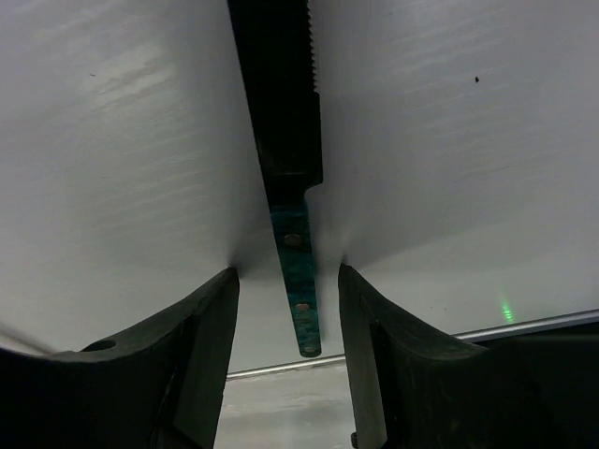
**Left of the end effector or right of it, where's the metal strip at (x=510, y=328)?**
right

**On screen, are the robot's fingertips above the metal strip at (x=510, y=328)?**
yes

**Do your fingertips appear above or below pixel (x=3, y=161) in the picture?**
below

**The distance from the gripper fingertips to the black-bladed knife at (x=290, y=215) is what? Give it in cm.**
3.7 cm

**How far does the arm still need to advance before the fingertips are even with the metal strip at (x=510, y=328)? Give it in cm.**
0.9 cm

